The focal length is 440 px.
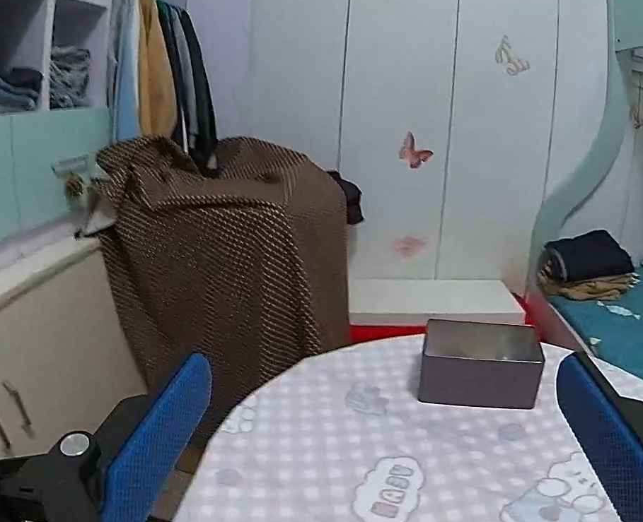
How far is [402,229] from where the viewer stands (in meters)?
1.615

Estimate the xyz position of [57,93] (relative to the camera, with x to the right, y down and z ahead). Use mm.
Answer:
(-648, -378, 845)

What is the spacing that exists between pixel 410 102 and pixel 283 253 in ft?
2.925

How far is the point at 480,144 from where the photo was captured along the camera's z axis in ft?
4.830

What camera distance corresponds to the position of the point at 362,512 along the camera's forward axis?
0.339 metres

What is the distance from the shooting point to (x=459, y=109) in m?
1.441

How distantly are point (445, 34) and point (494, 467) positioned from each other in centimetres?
143.9

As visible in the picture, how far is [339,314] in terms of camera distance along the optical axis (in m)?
1.245

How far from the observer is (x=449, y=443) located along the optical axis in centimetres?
41.7

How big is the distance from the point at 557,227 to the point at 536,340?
123.6 centimetres

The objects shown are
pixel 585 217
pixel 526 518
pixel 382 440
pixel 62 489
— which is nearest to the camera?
pixel 62 489

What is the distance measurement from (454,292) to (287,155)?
76.8 centimetres

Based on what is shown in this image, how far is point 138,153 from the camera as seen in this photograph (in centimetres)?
102.4

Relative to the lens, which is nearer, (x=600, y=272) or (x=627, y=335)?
(x=627, y=335)

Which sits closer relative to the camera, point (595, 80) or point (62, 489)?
point (62, 489)

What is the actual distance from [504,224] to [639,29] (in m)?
0.923

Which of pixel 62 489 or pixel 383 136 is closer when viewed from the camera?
pixel 62 489

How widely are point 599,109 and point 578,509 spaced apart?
1.570 m

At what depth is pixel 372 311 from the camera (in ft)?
4.622

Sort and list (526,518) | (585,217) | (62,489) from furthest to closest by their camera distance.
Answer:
(585,217) → (526,518) → (62,489)

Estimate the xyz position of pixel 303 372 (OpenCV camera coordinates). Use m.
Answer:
(-0.025, 0.146, 0.559)

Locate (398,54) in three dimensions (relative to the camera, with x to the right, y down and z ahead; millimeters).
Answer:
(258, -732, 1403)

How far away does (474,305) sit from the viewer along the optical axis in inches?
55.87
